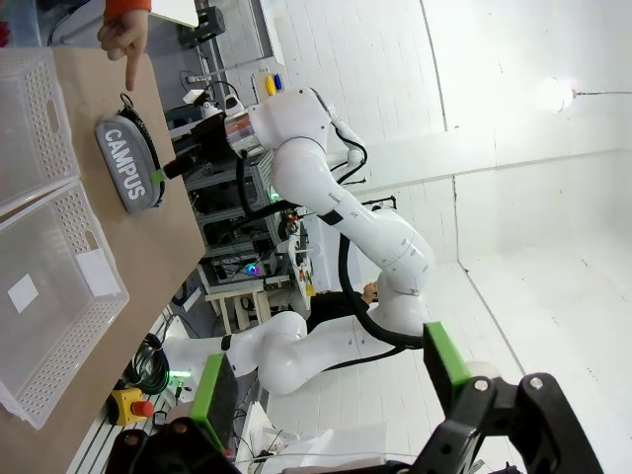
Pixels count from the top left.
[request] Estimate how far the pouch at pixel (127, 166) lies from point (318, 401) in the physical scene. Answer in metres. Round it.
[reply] About 2.2 meters apart.
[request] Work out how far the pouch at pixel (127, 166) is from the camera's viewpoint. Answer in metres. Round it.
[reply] That's 0.6 meters.
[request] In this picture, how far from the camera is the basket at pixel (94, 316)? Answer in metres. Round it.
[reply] Around 0.5 meters.
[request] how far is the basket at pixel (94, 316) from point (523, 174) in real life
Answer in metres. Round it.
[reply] Straight line: 3.7 meters.
